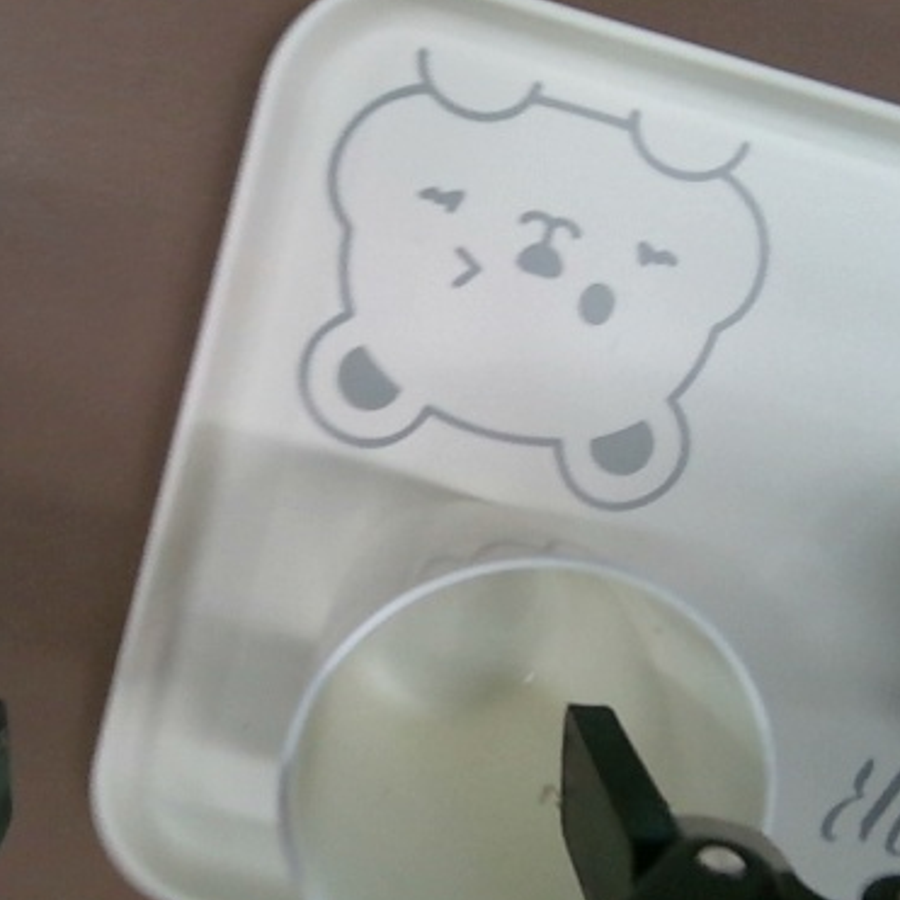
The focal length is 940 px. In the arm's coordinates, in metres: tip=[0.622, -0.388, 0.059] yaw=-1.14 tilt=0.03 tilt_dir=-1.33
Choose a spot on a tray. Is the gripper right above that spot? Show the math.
Tray: pixel (755, 328)
Where the gripper would land: (285, 756)
Offset right in the picture: about 0.111 m
Offset up in the picture: about 0.071 m
Picture right, in the arm's axes = (cos(yaw), sin(yaw)) = (cos(-1.14), sin(-1.14)) = (0.418, -0.909)
Picture up, in the arm's axes = (-sin(yaw), cos(yaw)) = (0.909, 0.418)
Move = offset right * picture right + offset up * picture up = 0.111 * (0.418, -0.909) + 0.071 * (0.909, 0.418) = (0.111, -0.071) m
Target = tip + move = (0.622, -0.388) + (0.111, -0.071) = (0.733, -0.459) m
Distance to move = sqrt(0.111^2 + (-0.071)^2) = 0.132 m
Lined up (within 0.02 m)? 0.132 >= 0.02, so no
